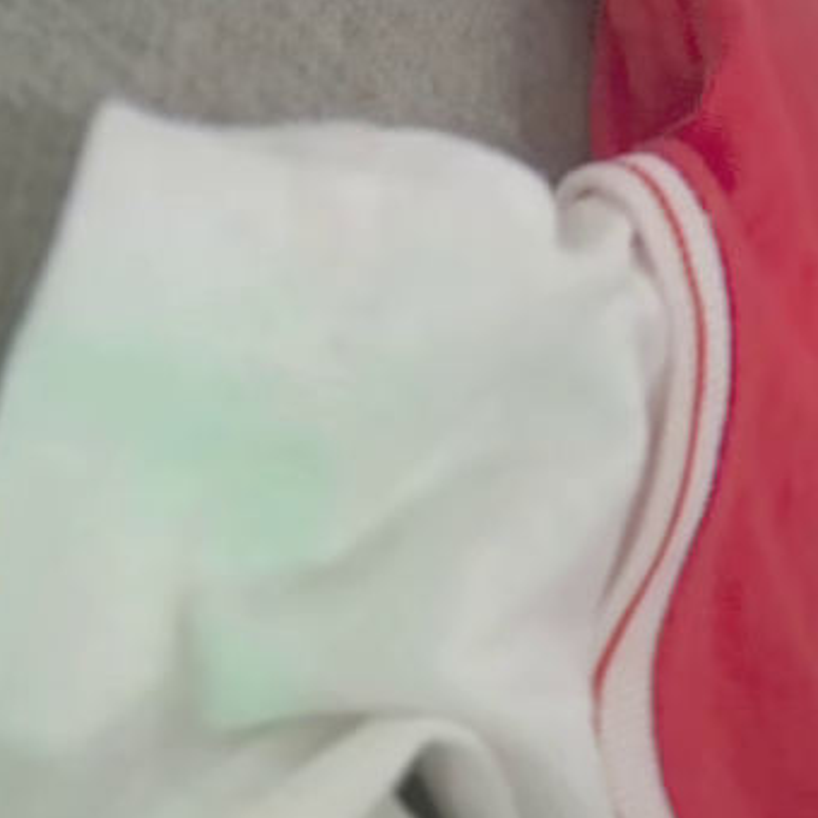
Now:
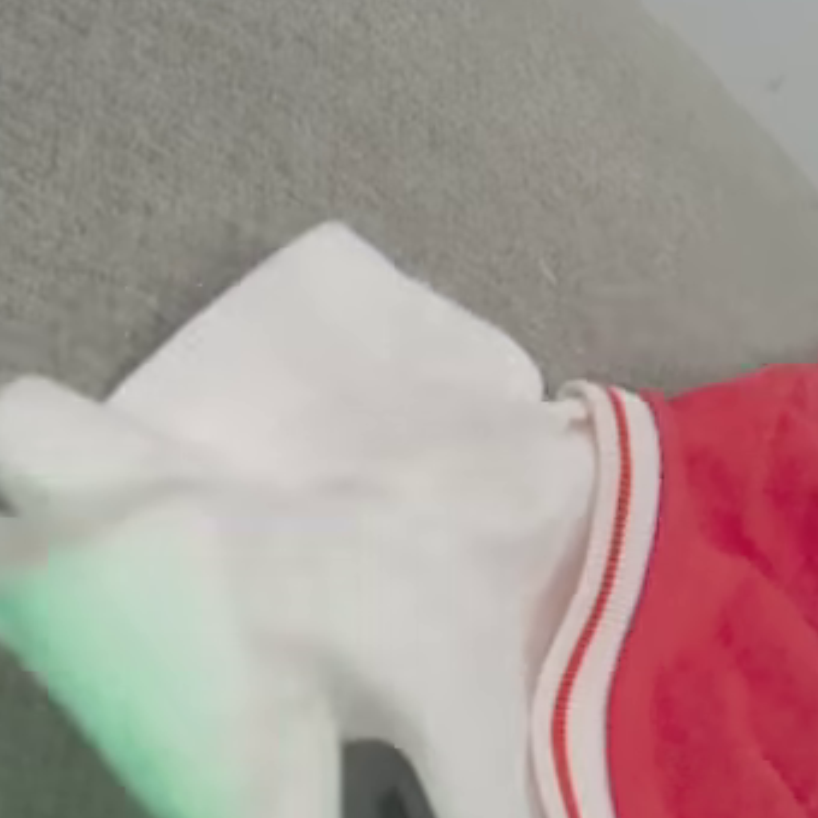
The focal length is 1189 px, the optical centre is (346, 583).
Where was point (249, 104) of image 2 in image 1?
out of view
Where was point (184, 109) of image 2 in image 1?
out of view
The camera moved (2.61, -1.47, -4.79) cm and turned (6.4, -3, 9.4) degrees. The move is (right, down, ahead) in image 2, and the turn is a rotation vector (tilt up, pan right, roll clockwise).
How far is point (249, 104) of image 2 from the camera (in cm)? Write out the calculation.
In image 1: out of view, so can't triangulate
Estimated depth ≈ 17.8 cm
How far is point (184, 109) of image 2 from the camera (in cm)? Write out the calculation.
In image 1: out of view, so can't triangulate
Estimated depth ≈ 16.8 cm
